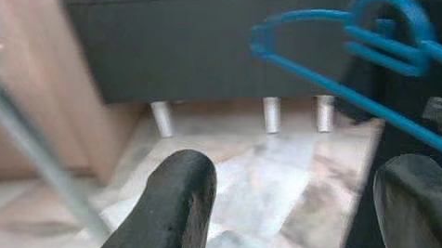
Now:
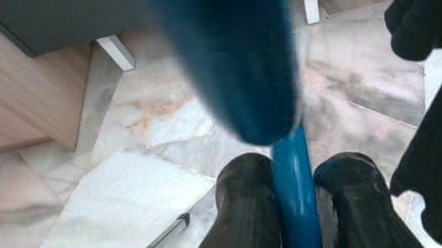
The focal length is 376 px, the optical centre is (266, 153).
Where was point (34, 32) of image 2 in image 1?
[115, 84]
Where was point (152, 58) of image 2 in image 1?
[188, 132]
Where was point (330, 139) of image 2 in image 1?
[327, 212]
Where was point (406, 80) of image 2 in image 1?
hidden
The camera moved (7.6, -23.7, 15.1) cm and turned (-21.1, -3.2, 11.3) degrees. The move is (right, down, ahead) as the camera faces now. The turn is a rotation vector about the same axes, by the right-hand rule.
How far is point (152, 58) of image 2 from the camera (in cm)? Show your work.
Match in image 1: (188, 132)
Lens distortion: small
Corrected for the turn = (188, 132) rotated by (21.1, 3.2, -11.3) degrees = (187, 1)
Parallax in y = 1 - 58 = -57 px
Pixels from centre = 1 - 153 = -152 px
Depth = (focal length * move down - pixels from centre * move ahead) / parallax = (376 * (-23.7) - (-152) * 15.1) / (-57) = (-8911.2 - (-2295.2)) / (-57) = -6616 / (-57) = 116.1 cm
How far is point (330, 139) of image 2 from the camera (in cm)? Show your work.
Match in image 1: (327, 212)
Lens distortion: small
Corrected for the turn = (327, 212) rotated by (21.1, 3.2, -11.3) degrees = (347, 57)
Parallax in y = 57 - 139 = -82 px
Pixels from centre = 57 - 153 = -96 px
Depth = (focal length * move down - pixels from centre * move ahead) / parallax = (376 * (-23.7) - (-96) * 15.1) / (-82) = (-8911.2 - (-1449.6)) / (-82) = -7461.6 / (-82) = 91.0 cm
